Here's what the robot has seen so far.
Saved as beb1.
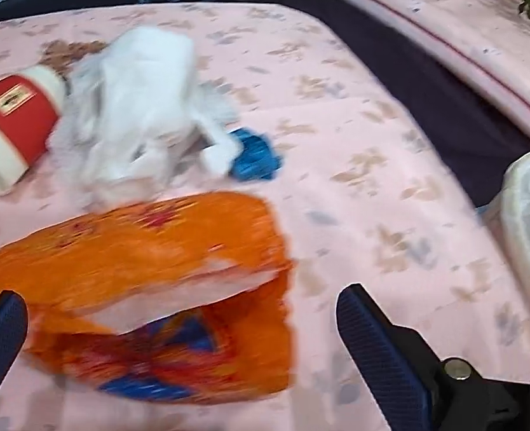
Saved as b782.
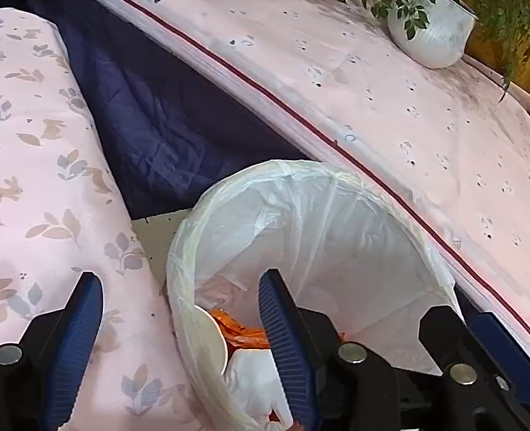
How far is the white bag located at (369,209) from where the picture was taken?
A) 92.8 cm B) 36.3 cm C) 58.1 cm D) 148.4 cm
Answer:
B
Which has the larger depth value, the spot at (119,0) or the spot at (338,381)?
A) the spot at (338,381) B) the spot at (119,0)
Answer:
B
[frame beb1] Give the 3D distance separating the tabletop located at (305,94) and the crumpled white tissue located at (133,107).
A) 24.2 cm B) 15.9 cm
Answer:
B
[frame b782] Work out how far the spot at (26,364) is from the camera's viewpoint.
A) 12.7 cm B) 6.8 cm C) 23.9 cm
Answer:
B
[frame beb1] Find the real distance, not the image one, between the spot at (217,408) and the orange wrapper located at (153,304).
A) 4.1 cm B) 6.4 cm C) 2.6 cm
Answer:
B
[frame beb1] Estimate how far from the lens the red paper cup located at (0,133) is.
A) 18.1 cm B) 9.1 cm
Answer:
A
